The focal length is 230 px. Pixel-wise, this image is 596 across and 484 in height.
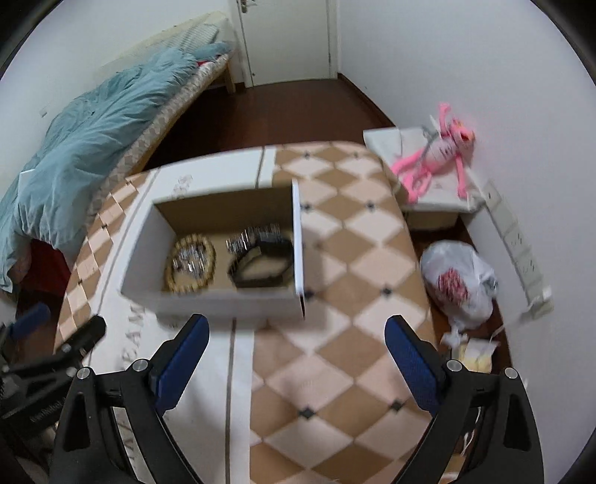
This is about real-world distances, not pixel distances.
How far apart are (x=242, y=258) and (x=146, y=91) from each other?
81.8 centimetres

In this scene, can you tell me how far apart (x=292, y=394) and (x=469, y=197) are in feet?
2.590

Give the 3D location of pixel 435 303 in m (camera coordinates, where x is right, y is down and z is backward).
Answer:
(0.427, 0.155, -0.598)

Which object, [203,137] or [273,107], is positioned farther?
[273,107]

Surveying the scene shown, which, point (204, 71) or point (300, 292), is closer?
point (300, 292)

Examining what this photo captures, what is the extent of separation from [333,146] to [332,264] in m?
0.237

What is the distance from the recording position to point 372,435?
0.154 m

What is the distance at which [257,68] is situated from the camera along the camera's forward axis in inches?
66.67

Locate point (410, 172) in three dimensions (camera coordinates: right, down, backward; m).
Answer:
(0.388, -0.273, -0.676)

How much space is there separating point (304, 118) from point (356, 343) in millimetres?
1502

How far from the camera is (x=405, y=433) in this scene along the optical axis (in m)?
0.148

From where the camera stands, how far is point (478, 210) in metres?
0.595

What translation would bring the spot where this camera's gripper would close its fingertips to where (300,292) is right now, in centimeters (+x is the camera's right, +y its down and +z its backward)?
(0.2, -0.8, -3.6)

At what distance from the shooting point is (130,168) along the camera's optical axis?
0.507m

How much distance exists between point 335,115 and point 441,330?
4.662ft

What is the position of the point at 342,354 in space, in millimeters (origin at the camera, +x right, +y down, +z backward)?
(44, 97, -200)

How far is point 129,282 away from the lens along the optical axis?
19.1cm

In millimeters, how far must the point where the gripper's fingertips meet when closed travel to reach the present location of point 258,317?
100

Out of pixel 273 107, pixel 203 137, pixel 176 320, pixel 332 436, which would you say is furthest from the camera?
pixel 273 107

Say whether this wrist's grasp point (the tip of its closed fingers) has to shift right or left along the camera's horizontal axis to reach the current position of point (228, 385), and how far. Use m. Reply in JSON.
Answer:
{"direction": "left", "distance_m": 0.067}

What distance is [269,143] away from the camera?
1199 mm

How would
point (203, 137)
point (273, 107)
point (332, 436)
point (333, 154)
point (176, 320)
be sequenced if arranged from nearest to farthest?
1. point (332, 436)
2. point (176, 320)
3. point (333, 154)
4. point (203, 137)
5. point (273, 107)

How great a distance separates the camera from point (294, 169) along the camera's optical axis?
344mm

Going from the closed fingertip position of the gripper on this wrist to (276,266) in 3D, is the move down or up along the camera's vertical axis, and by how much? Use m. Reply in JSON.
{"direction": "up", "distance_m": 0.022}

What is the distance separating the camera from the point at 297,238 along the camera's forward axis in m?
0.187

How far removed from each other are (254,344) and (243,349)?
0.013m

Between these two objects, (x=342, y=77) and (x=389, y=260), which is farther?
(x=342, y=77)
